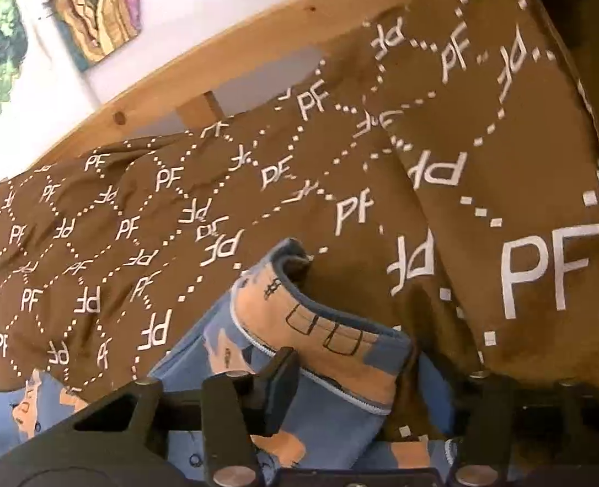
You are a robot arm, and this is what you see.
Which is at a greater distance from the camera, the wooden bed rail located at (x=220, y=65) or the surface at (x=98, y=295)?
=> The farther one is the wooden bed rail located at (x=220, y=65).
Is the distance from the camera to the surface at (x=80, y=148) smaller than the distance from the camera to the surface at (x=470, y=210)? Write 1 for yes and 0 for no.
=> 0
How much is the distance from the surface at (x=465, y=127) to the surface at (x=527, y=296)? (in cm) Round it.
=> They're about 10 cm apart.
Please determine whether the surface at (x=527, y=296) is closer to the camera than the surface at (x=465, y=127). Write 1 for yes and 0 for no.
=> 1
